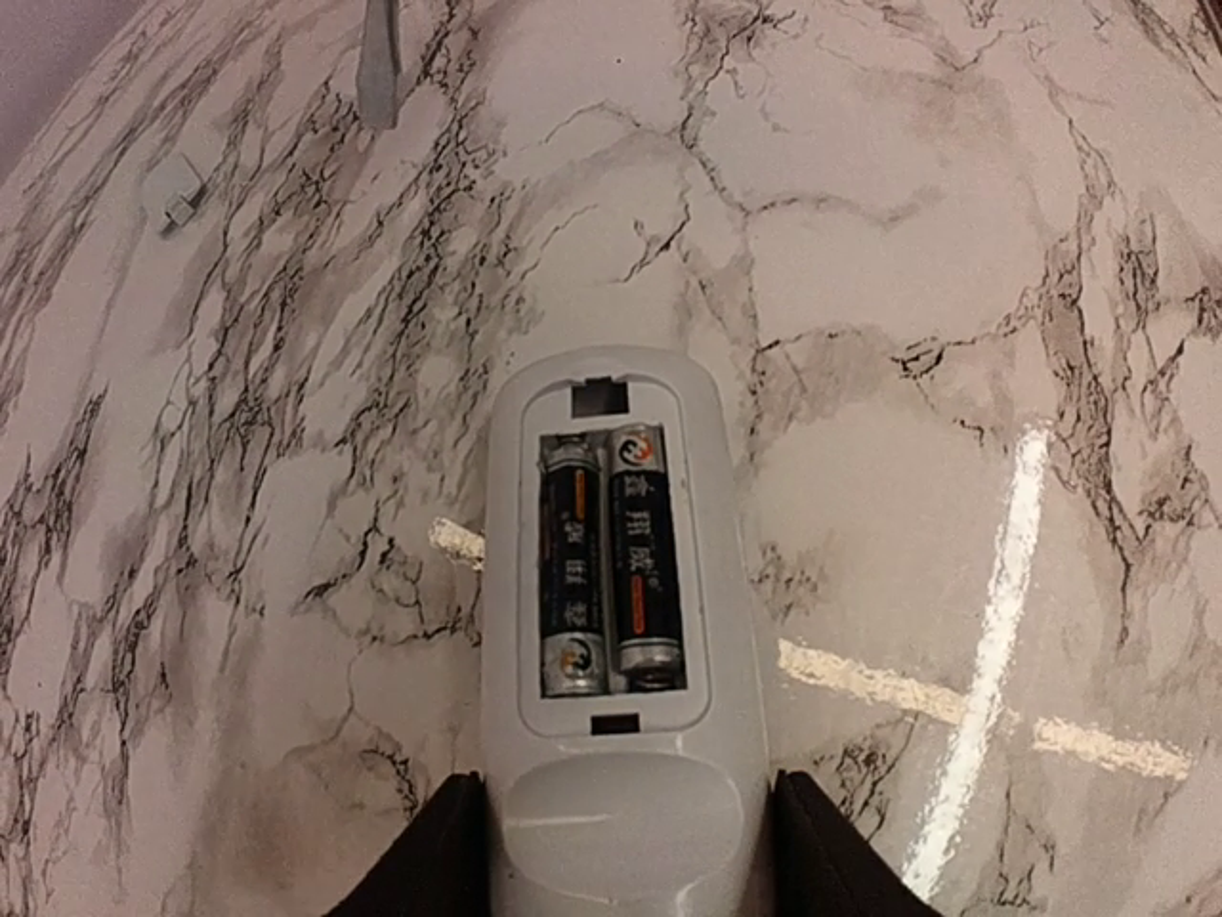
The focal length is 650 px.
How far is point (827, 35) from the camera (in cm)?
17.4
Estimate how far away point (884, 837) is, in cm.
10.8
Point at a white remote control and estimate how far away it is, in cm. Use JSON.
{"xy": [621, 803], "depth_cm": 7.9}
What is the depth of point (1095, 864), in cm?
9.6
